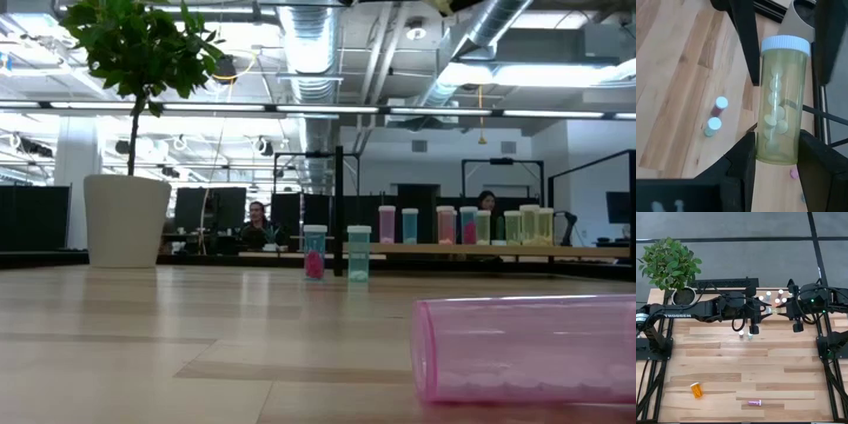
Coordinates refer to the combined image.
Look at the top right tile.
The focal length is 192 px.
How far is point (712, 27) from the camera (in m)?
0.552
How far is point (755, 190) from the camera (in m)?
0.372
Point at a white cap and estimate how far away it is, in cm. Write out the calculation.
Pixel: (784, 43)
Edge pixels: (761, 45), (810, 45)
Apparent span = 810 - 761 = 49 px
Real span ~ 2.5 cm
Distance from the camera = focal length * real span / apparent span = 192 * 2.5 / 49 = 9.8 cm
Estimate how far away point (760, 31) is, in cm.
62.6
